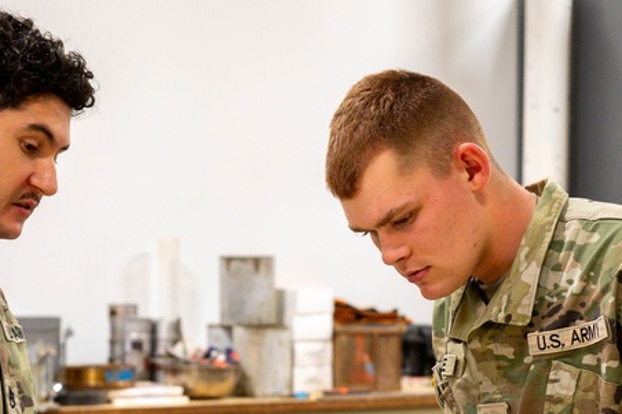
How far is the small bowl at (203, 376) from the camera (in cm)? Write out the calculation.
Opposite edges: (155, 372), (240, 381)
True span ≈ 27.6 cm
Span in pixels = √((240 − 155)² + (381 − 372)²) = 85 px
Focal length ≈ 1470 px
Distance = focal length × true span / span in pixels = 1470 × 27.6 / 85 = 477.3 cm
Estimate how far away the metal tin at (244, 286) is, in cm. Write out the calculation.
Opposite edges: (248, 255), (248, 326)
True span ≈ 23.9 cm
Span in pixels = 326 − 255 = 71 px
Distance = focal length × true span / span in pixels = 1470 × 23.9 / 71 = 494.8 cm
